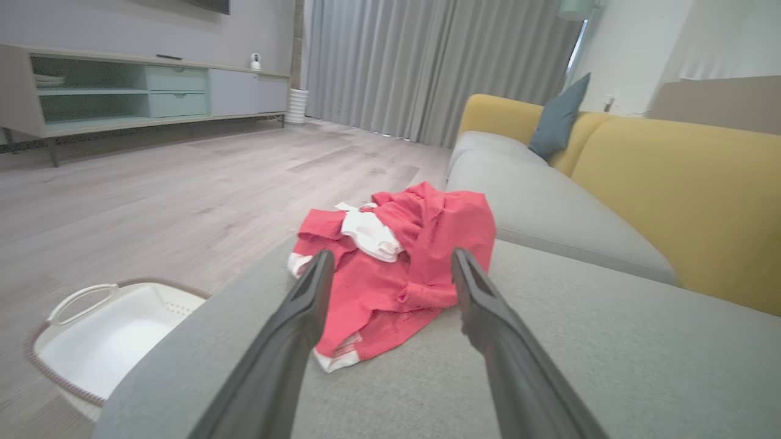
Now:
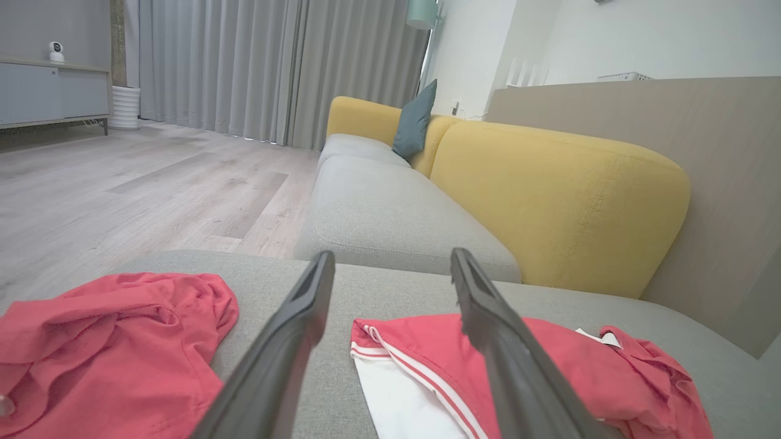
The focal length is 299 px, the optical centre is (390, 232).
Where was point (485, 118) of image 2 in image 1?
[648, 115]
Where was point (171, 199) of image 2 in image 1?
[330, 180]
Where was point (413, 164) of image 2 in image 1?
[552, 163]
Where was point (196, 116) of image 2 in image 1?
[347, 115]
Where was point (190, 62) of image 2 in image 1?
[346, 67]
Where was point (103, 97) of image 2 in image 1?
[284, 97]
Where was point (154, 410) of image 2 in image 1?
[390, 287]
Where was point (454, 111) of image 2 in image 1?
[607, 107]
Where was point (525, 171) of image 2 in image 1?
[697, 173]
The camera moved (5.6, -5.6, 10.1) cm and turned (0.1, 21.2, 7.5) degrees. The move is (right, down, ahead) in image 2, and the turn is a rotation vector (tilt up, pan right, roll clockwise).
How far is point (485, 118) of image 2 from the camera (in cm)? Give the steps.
Same point in image 1: (648, 115)
Lens distortion: too large to triangulate
Estimated depth ≈ 185.2 cm
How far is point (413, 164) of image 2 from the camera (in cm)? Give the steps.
Same point in image 1: (552, 163)
Lens distortion: small
With the camera's turn undone = (552, 163) rotated by (-0.1, -21.2, -7.5) degrees = (419, 160)
Shift in x = 419 - 413 = 6 px, too small to triangulate
Estimated depth ≈ 196.9 cm
